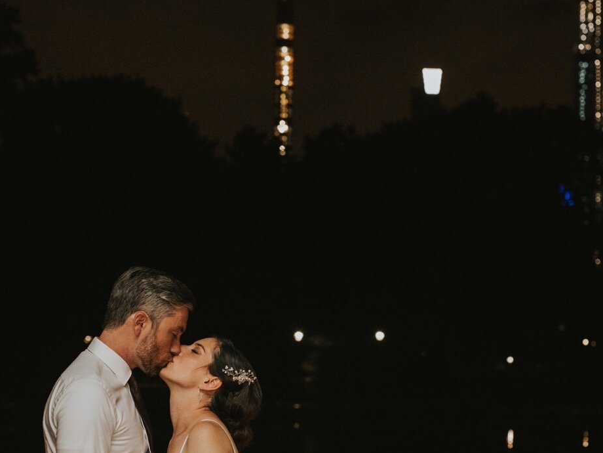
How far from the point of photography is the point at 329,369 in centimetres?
5138

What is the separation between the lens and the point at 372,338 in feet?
166

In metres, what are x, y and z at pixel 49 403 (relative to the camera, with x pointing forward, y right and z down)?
(3.75, -0.92, 0.65)

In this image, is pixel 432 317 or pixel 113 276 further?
pixel 432 317

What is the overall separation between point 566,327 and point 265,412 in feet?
112

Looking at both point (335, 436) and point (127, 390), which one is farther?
point (335, 436)

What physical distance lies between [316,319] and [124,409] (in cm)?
4252

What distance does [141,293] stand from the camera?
12.3 ft

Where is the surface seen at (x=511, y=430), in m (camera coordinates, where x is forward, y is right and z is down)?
(40.67, 8.39, 8.13)

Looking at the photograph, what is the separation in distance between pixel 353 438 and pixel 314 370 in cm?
2119

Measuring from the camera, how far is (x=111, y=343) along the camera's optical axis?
3.74 metres

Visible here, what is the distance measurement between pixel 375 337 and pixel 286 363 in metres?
6.31

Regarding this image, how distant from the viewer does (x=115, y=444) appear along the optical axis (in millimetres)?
3699

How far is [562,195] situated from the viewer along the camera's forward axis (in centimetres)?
4999

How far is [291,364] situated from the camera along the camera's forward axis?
47.0 metres

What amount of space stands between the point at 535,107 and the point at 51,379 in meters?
26.7

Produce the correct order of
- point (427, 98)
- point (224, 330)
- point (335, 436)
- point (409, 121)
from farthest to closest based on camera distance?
point (409, 121) > point (224, 330) > point (335, 436) > point (427, 98)

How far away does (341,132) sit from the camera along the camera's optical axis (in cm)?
4969

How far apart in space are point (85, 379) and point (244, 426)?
1.09m

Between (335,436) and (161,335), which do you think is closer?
(161,335)

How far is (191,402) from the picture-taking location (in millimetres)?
4328

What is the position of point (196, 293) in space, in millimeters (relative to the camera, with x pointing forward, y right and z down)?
(39101, -4007, 2538)

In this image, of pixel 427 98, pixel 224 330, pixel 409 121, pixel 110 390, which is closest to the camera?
pixel 110 390
